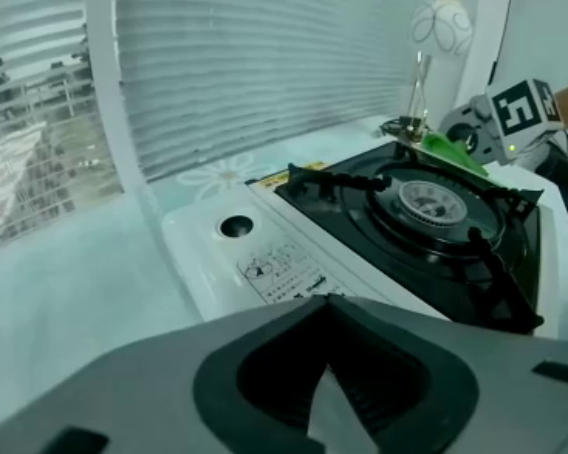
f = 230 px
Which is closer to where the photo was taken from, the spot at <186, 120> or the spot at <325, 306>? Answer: the spot at <325, 306>
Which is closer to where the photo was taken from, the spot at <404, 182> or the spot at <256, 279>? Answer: the spot at <256, 279>
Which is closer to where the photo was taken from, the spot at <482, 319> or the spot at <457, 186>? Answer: the spot at <482, 319>
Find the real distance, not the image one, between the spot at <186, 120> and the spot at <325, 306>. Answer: 37.5cm
